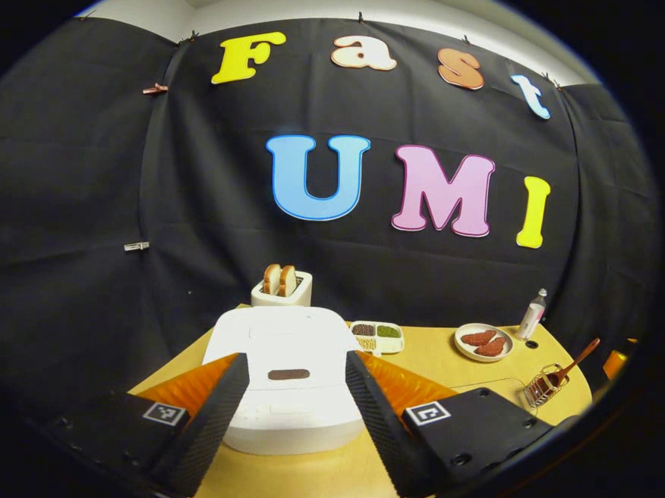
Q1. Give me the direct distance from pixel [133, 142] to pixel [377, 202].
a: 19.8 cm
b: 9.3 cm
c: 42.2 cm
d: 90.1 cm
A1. d: 90.1 cm

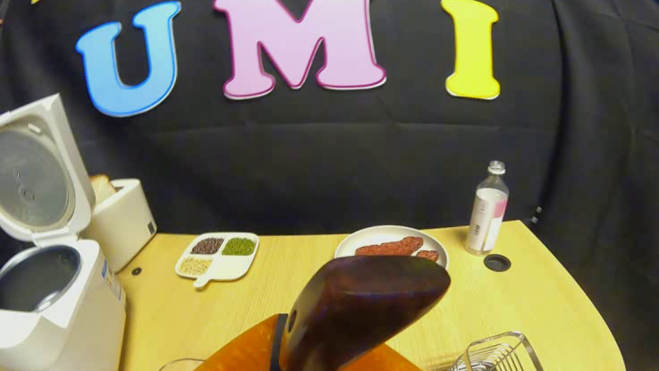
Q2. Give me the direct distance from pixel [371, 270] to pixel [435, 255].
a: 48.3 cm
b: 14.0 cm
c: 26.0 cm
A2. a: 48.3 cm

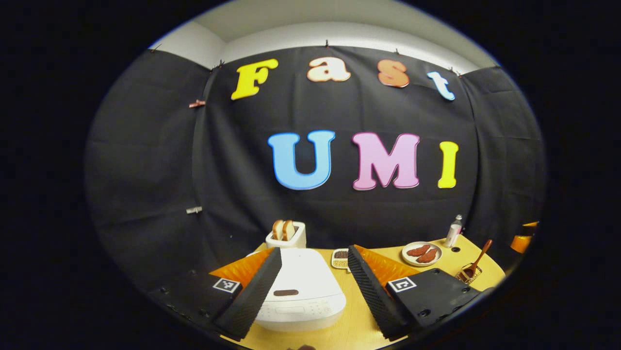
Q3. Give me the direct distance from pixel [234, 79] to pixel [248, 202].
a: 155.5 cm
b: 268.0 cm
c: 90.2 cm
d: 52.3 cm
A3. c: 90.2 cm

